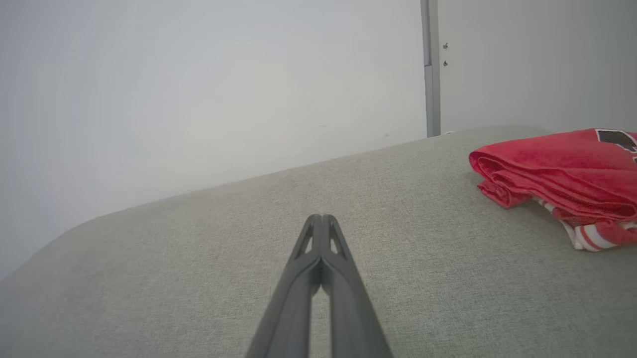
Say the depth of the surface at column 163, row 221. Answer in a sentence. The camera sees the surface at column 163, row 221 at a depth of 41.4cm.
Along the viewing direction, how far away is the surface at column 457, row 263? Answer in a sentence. From the viewpoint of this photo, the surface at column 457, row 263 is 21.3cm away.
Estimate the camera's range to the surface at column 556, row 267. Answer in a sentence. The z-distance from the camera to the surface at column 556, row 267 is 18.6cm.
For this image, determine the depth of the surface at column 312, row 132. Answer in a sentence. The camera depth at the surface at column 312, row 132 is 63.8cm.
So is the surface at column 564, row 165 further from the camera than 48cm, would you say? nope
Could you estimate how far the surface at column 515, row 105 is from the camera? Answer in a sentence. The picture puts the surface at column 515, row 105 at a depth of 59.6cm.
